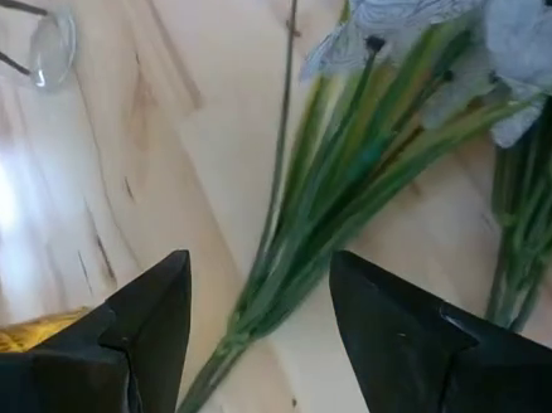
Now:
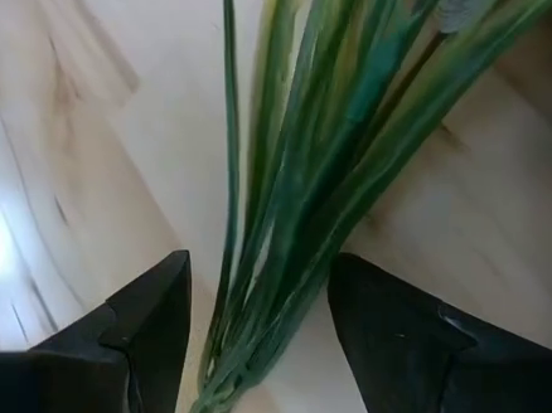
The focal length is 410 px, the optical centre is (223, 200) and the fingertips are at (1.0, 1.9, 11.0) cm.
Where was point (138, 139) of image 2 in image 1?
[196, 144]
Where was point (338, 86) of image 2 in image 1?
[346, 153]
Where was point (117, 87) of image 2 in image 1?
[185, 102]
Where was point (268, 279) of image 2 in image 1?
[282, 263]
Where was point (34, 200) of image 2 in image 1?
[106, 174]
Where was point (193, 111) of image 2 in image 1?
[242, 133]
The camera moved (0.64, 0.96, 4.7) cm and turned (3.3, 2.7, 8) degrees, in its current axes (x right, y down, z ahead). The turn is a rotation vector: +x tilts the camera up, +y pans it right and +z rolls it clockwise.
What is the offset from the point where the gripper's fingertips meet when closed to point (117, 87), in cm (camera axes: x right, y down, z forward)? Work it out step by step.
In image 1: (185, 102)
Lens distortion: small
Corrected for the turn = (185, 102) rotated by (-3.3, -2.7, -8) degrees = (154, 134)
Parallax in y = 134 - 87 = 47 px
Pixels from centre = 134 - 200 = -66 px
Depth = (focal length · move down - pixels from centre · move ahead) / parallax = (410 · 0.96 - (-66) · 4.7) / 47 = (393.6 - (-310.2)) / 47 = 703.8 / 47 = 15.0 cm
Right of the camera = (x - centre x) · depth / focal length = (117 - 223) · 15.0 / 410 = -3.9 cm
Down from the camera = (y - centre y) · depth / focal length = (87 - 200) · 15.0 / 410 = -4.1 cm
From the fingertips = (right, down, depth) - fingertips = (-3.9, -4.1, 15.0) - (1.0, 1.9, 11.0) = (-4.9, -6.0, 4.0) cm
Between the fingers? no
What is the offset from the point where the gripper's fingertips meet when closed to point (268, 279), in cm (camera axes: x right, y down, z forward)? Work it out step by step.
In image 1: (282, 263)
Lens distortion: small
Corrected for the turn = (282, 263) rotated by (-3.3, -2.7, -8) degrees = (273, 279)
Parallax in x = 273 - 268 = 5 px, too small to triangulate
Estimated depth ≈ 10.7 cm
Right of the camera = (x - centre x) · depth / focal length = (268 - 223) · 10.7 / 410 = 1.2 cm
Down from the camera = (y - centre y) · depth / focal length = (279 - 200) · 10.7 / 410 = 2.1 cm
From the fingertips = (right, down, depth) - fingertips = (1.2, 2.1, 10.7) - (1.0, 1.9, 11.0) = (0.2, 0.2, -0.3) cm
Between the fingers? yes
